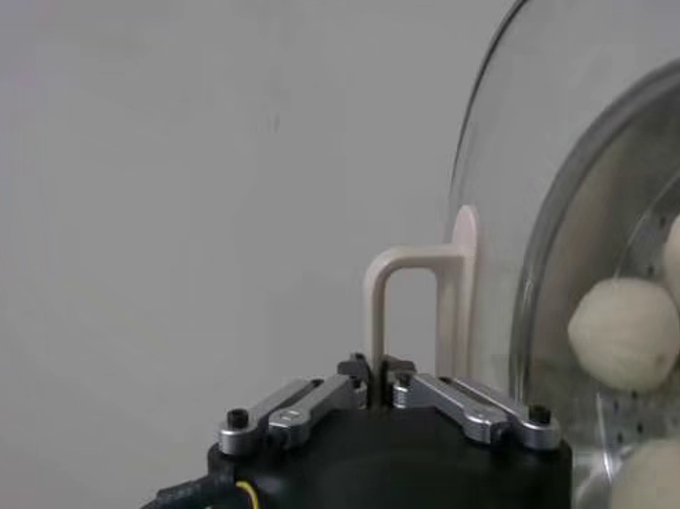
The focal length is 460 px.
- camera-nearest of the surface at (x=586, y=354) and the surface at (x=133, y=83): The surface at (x=586, y=354).
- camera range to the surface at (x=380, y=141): 0.519 m.
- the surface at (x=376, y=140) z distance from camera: 0.519 m.
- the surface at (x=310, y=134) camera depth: 0.518 m.
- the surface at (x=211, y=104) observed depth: 0.519 m.
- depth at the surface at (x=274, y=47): 0.512 m.
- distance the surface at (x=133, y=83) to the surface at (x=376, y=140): 0.283 m.
